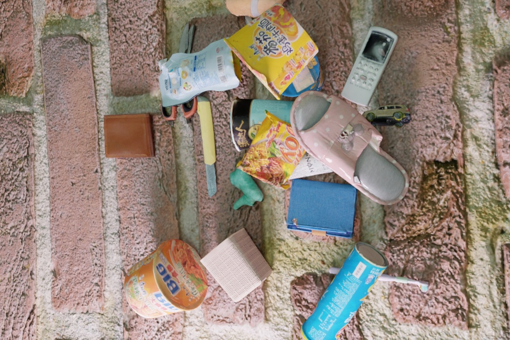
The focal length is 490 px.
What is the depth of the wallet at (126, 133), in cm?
110.8
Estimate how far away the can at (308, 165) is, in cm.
96.5
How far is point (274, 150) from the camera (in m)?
0.887
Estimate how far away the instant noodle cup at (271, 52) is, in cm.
83.0
